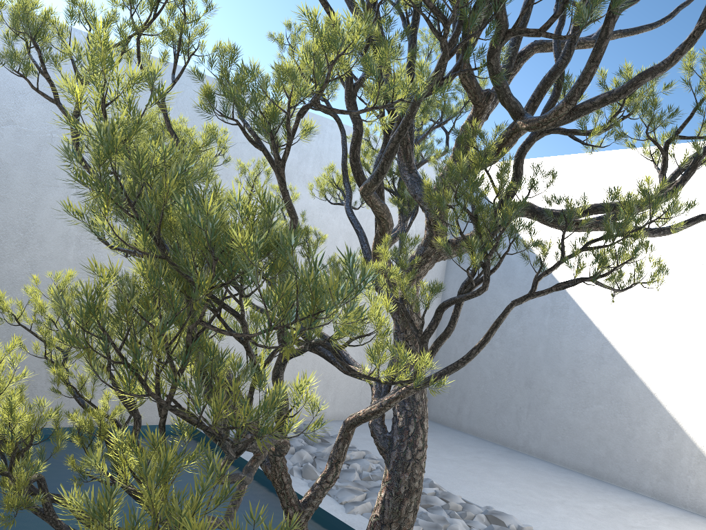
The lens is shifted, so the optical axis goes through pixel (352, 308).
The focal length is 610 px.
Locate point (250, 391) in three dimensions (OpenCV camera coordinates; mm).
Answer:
(-159, 128, 946)

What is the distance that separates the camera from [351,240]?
5768 mm

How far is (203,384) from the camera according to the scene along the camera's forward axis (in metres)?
0.84

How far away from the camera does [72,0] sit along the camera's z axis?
1609mm

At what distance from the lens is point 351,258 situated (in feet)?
2.27

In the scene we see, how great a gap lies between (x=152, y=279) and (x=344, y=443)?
1.39m

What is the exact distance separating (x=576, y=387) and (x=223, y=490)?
16.5ft

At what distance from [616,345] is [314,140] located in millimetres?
3105

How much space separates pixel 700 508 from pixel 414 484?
3.24m

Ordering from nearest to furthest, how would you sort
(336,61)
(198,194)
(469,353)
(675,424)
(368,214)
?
(198,194)
(336,61)
(469,353)
(675,424)
(368,214)

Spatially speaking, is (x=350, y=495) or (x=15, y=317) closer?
(x=15, y=317)

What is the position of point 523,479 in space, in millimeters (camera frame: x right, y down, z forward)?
(1319, 1312, 4712)

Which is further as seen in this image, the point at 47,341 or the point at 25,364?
the point at 25,364

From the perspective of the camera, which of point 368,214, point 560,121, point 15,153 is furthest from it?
point 368,214

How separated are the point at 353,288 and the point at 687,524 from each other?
440 cm

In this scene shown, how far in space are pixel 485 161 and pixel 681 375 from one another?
367cm

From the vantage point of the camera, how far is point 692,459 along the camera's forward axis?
4491 millimetres

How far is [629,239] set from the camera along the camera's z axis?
1.63 metres

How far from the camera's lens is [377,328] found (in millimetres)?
1252

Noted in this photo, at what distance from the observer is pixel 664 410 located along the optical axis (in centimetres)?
468

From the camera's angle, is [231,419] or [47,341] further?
[47,341]

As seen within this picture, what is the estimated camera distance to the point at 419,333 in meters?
1.84

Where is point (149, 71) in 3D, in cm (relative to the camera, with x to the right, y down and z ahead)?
(-30, -35, 91)
